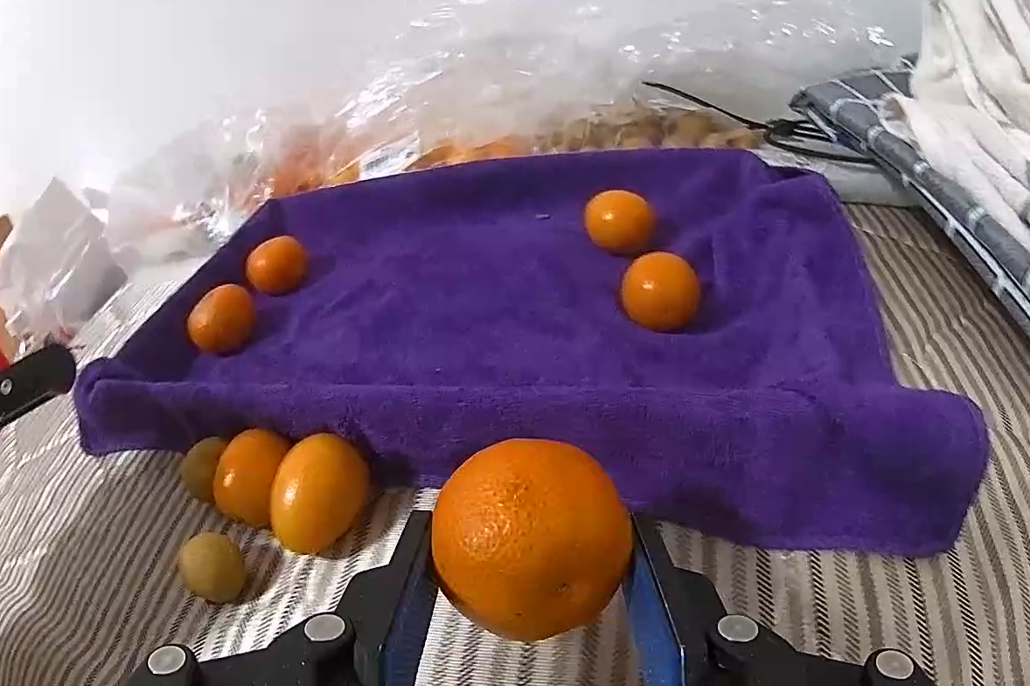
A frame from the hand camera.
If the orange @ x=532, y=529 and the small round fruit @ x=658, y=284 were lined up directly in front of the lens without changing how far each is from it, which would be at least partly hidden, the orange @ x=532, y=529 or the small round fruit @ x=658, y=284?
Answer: The small round fruit
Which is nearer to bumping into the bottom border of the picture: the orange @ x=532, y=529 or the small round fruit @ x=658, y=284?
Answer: The orange
